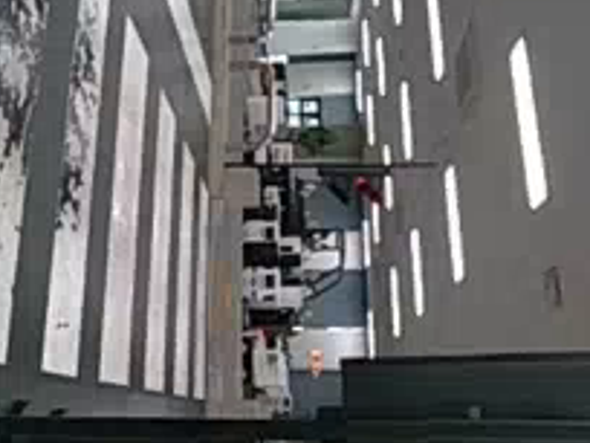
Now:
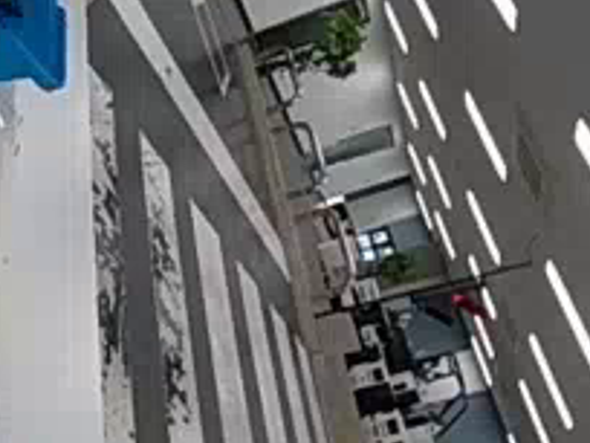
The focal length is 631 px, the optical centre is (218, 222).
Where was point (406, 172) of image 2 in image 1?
[353, 48]
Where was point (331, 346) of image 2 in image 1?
[232, 196]
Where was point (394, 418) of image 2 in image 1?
[273, 274]
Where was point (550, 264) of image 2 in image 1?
[451, 170]
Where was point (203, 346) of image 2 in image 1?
[108, 164]
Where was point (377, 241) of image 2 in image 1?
[305, 110]
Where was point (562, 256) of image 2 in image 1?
[461, 163]
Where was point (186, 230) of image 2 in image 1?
[116, 46]
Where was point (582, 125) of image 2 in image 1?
[521, 45]
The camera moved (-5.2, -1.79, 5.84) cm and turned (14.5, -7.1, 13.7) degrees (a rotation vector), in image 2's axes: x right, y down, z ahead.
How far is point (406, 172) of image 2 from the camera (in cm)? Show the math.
Same point in image 1: (353, 48)
Lens distortion: small
Corrected for the turn = (353, 48) rotated by (-14.5, 7.1, -13.7) degrees = (403, 172)
Disparity in x = 403 - 406 = -3 px, too small to triangulate
Estimated depth: about 1056.7 cm
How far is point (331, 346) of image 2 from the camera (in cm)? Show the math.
Same point in image 1: (232, 196)
Lens distortion: small
Corrected for the turn = (232, 196) rotated by (-14.5, 7.1, -13.7) degrees = (324, 345)
Disparity in x = 324 - 331 = -7 px, too small to triangulate
Estimated depth: about 705.8 cm
